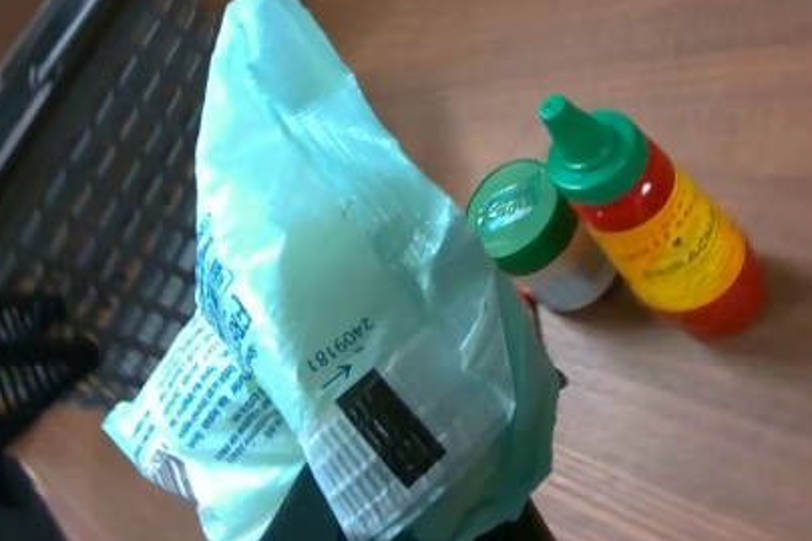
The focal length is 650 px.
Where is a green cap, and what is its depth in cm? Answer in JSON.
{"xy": [595, 163], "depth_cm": 26.0}
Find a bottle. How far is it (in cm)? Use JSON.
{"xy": [682, 254], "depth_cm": 29.1}
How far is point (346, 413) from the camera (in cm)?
7.1
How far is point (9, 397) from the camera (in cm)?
29.3
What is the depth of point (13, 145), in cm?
46.7
